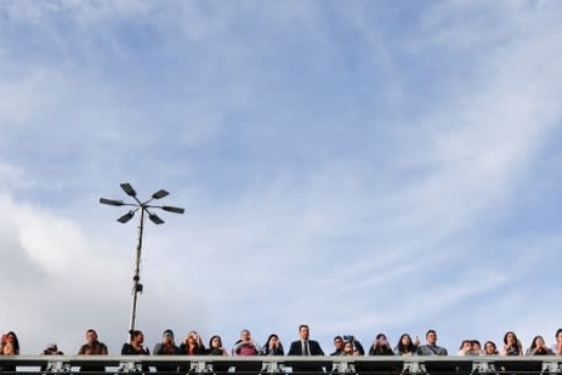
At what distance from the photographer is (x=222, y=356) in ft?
47.8

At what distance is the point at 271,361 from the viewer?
1455 centimetres

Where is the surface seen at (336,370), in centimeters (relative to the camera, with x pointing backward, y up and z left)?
(-1461, -286, -87)

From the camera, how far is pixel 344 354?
15.1 meters

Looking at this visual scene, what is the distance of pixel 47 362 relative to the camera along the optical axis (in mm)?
14366

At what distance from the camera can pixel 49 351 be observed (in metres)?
15.1

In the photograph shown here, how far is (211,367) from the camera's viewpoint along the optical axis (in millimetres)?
14612

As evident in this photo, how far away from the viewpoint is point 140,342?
15279 millimetres

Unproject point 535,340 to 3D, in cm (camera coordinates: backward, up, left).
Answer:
(-1569, -256, -426)

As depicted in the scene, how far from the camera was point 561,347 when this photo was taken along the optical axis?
15733mm

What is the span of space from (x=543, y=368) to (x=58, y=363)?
296 inches

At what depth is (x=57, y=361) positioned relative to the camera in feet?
46.9

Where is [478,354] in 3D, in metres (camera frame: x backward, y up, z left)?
(-14.85, -2.65, -3.14)
